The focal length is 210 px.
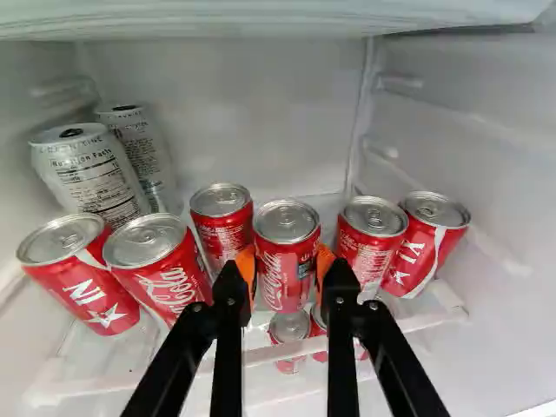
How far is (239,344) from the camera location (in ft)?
0.34

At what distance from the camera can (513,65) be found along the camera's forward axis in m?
0.14

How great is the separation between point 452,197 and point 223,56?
12.66 inches

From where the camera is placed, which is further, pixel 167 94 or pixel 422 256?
pixel 167 94

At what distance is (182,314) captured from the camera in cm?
11.8

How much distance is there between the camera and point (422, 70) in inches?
8.83

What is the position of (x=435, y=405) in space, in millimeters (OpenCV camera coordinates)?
(57, 72, 76)

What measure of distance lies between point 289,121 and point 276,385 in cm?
39.1

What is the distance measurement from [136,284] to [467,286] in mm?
290

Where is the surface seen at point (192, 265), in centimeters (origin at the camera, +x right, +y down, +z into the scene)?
(-7.0, 3.7, 15.7)

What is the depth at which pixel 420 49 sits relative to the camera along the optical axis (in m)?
0.22

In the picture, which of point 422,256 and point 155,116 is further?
point 155,116

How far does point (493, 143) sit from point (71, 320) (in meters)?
0.41

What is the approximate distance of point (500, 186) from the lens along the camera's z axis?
16.6cm

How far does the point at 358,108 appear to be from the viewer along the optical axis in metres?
0.34

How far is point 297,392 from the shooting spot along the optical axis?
28.2 cm

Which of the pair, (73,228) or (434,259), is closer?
(73,228)

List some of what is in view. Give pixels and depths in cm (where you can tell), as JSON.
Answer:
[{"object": "red can", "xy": [286, 233], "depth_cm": 14.7}, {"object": "glass shelf", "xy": [426, 316]}]
